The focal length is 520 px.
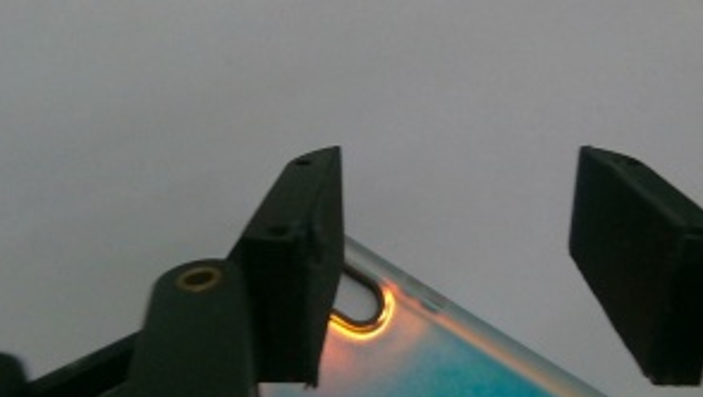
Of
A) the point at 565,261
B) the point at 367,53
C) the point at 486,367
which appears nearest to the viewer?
the point at 486,367

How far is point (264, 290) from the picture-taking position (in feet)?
0.259

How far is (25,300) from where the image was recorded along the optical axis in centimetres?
15.8

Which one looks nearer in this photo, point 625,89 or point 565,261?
point 565,261

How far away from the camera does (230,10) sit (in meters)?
0.229

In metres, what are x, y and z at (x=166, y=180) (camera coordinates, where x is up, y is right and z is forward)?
(0.006, -0.062, 0.184)

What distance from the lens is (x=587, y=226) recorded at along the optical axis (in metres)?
0.099

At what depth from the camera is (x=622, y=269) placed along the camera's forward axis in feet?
0.278

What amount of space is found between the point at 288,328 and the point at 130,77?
0.514 feet

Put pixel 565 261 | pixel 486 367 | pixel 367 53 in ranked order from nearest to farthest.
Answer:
1. pixel 486 367
2. pixel 565 261
3. pixel 367 53

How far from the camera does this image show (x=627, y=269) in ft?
0.274

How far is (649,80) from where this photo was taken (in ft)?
0.836

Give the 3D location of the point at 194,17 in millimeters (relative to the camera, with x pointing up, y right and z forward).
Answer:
(76, -65, 224)

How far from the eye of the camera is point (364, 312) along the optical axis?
6.75 inches

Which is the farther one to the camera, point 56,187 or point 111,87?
point 111,87

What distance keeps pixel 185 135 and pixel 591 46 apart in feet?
0.675

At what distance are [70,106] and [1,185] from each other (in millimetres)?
35

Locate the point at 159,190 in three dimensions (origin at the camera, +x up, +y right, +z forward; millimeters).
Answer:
(3, -64, 182)

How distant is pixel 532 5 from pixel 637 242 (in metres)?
0.225

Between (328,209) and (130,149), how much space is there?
118 millimetres

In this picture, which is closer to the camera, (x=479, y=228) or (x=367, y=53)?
(x=479, y=228)

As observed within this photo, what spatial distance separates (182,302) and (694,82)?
29.2cm

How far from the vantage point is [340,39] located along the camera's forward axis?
232 millimetres
